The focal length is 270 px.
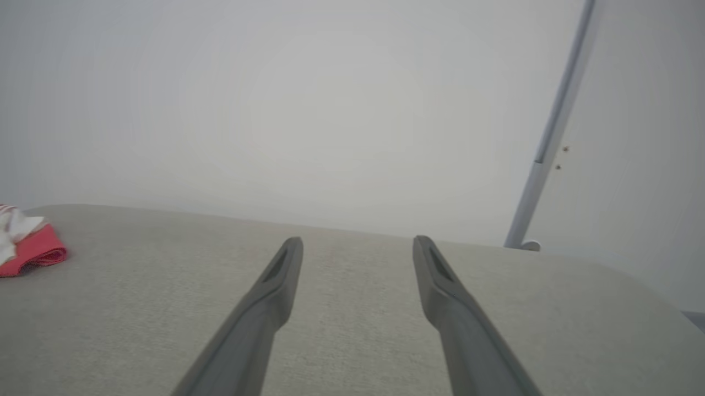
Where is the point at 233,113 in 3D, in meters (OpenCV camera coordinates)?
(-0.236, -0.166, 0.541)

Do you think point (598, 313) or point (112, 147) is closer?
point (598, 313)

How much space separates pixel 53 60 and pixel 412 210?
32.29 inches

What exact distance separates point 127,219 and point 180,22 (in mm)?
368

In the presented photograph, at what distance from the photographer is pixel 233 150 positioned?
22.49 inches

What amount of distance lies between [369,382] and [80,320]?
0.933 feet

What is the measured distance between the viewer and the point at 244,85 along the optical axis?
51.8 centimetres

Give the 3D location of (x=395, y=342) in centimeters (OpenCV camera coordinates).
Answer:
(4.0, 13.4, 24.6)

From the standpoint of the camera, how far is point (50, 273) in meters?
0.311

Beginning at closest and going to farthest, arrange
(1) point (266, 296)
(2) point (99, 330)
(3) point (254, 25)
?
(1) point (266, 296), (2) point (99, 330), (3) point (254, 25)

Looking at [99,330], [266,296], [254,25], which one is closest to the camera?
[266,296]

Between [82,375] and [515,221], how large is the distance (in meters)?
0.689

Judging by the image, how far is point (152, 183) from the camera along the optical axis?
24.35 inches

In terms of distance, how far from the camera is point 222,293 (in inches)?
11.47

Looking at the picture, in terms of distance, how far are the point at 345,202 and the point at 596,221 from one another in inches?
21.55

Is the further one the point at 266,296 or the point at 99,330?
the point at 99,330

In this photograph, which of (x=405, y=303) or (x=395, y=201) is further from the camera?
(x=395, y=201)

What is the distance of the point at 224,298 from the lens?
0.284 metres

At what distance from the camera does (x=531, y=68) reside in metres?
0.464

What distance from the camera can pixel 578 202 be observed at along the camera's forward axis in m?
0.557

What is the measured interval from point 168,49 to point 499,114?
25.12 inches

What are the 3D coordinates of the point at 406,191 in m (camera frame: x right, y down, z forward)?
(0.116, -0.009, 0.574)

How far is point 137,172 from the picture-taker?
610 mm
